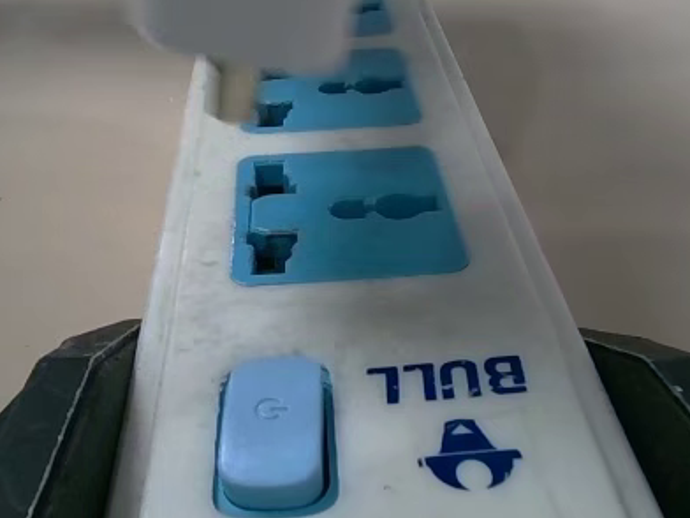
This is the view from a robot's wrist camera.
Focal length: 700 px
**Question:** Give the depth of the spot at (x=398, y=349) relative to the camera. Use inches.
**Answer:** roughly 3 in

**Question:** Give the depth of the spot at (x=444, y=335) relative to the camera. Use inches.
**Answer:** roughly 3 in

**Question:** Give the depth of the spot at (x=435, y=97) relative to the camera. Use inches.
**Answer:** roughly 5 in

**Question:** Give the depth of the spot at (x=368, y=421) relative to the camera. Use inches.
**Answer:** roughly 3 in

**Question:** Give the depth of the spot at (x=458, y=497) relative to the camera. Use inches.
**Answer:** roughly 3 in

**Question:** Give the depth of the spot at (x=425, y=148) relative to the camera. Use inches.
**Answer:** roughly 4 in

